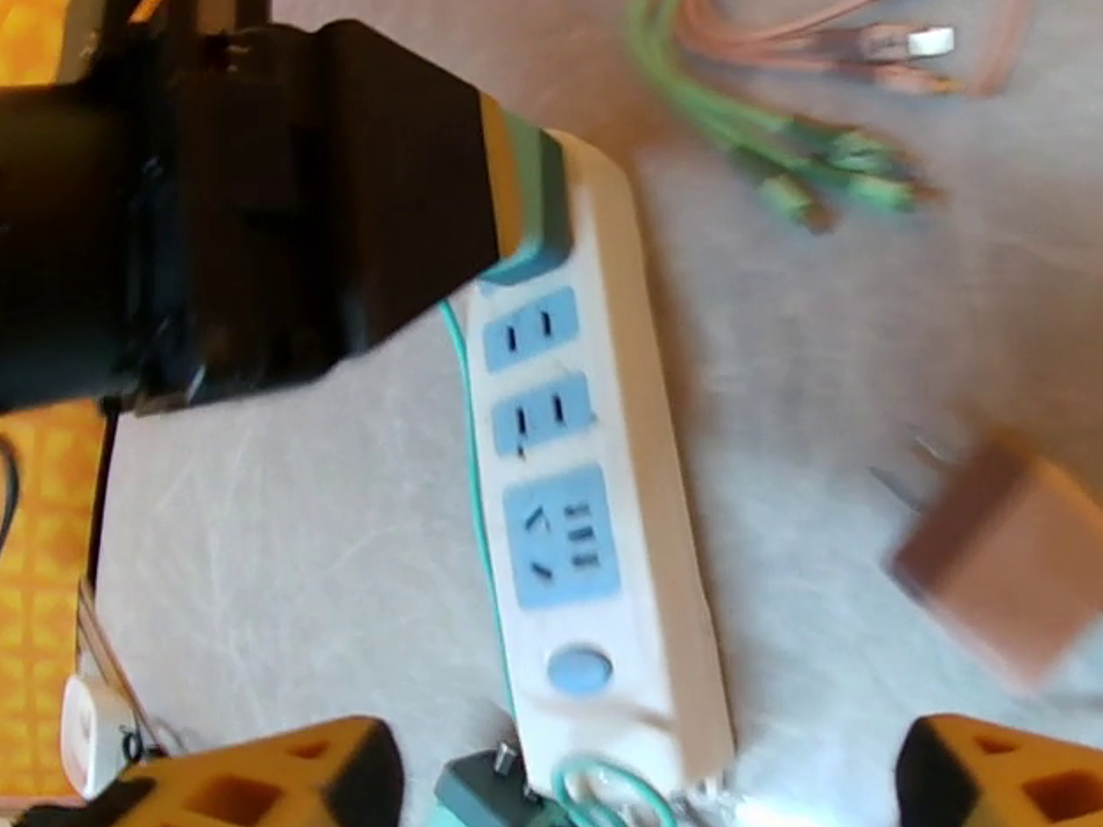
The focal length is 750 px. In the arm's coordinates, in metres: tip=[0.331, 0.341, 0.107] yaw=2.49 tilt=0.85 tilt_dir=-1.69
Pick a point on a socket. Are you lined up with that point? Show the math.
Socket: at (597, 493)
Spot straight below the gripper: (850, 637)
Gap right in the picture ≈ -0.056 m
Gap up in the picture ≈ 0.038 m
Picture right, in the arm's axes = (cos(yaw), sin(yaw)) = (cos(2.49), sin(2.49)) = (-0.795, 0.606)
Picture up, in the arm's axes = (-sin(yaw), cos(yaw)) = (-0.606, -0.795)
Move = gap right × picture right + gap up × picture up = -0.056 × (-0.795, 0.606) + 0.038 × (-0.606, -0.795) = (0.021, -0.064) m
New position = tip + move = (0.331, 0.341) + (0.021, -0.064) = (0.352, 0.277) m
Distance to move = √(0.021² + (-0.064)²) = 0.067 m
Lined up (within 0.02 m)? 0.067 ≥ 0.02, so no
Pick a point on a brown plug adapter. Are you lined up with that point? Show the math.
Brown plug adapter: at (1010, 556)
Spot straight below the gripper: (850, 637)
Gap right in the picture ≈ 0.041 m
Gap up in the picture ≈ 0.020 m
Picture right, in the arm's axes = (cos(yaw), sin(yaw)) = (cos(2.49), sin(2.49)) = (-0.795, 0.606)
Picture up, in the arm's axes = (-sin(yaw), cos(yaw)) = (-0.606, -0.795)
Move = gap right × picture right + gap up × picture up = 0.041 × (-0.795, 0.606) + 0.020 × (-0.606, -0.795) = (-0.045, 0.009) m
New position = tip + move = (0.331, 0.341) + (-0.045, 0.009) = (0.286, 0.350) m
Distance to move = √((-0.045)² + 0.009²) = 0.046 m
Lined up (within 0.02 m)? 0.046 ≥ 0.02, so no
